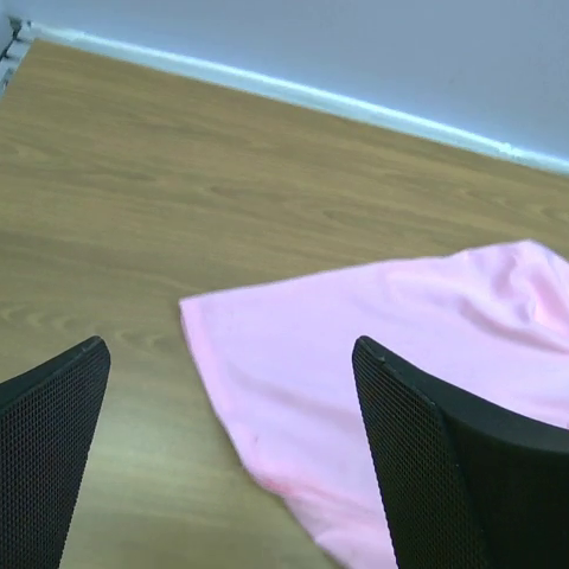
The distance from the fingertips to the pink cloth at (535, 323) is 41.8 cm.
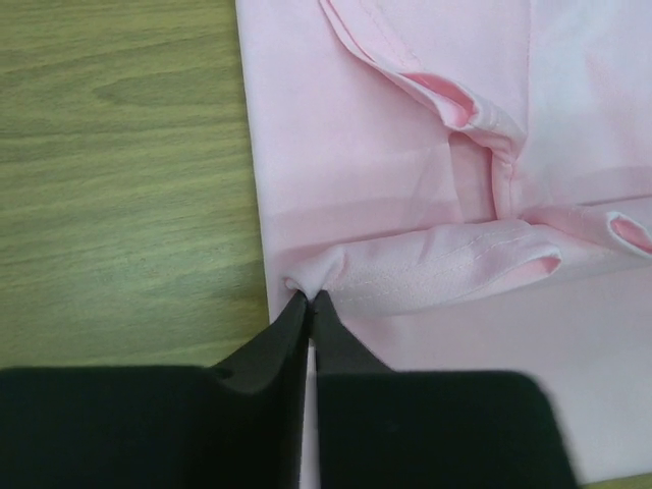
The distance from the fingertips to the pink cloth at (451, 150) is 10.8 cm.
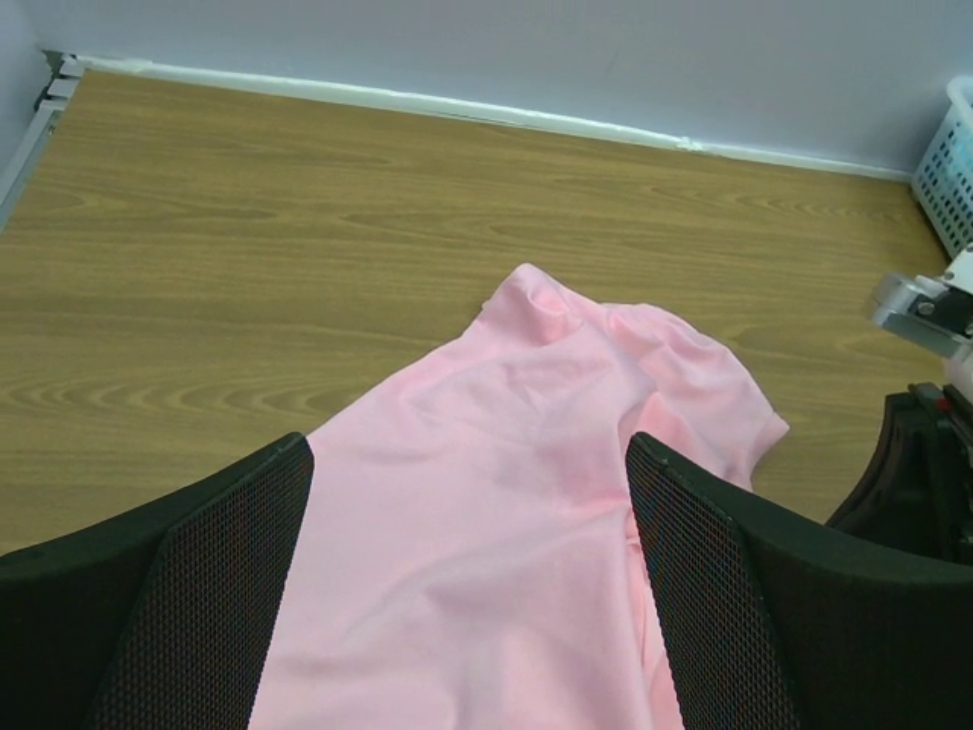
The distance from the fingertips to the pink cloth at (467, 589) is 22.3 cm.
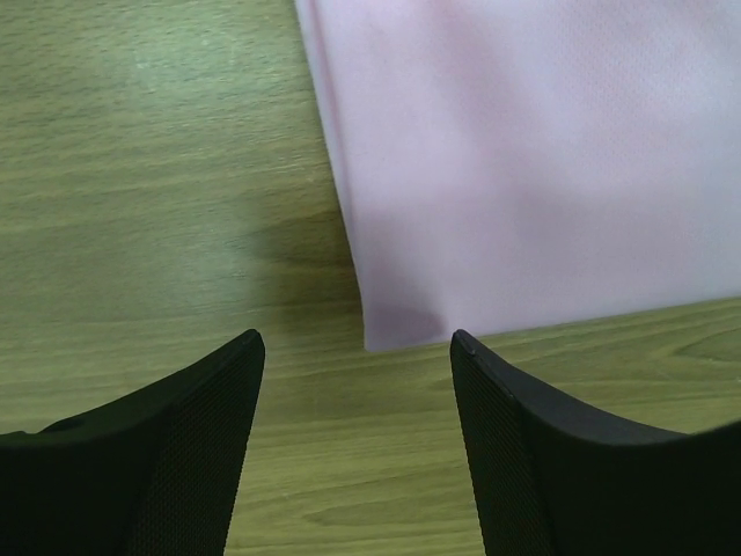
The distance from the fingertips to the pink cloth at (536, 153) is 8.3 cm.
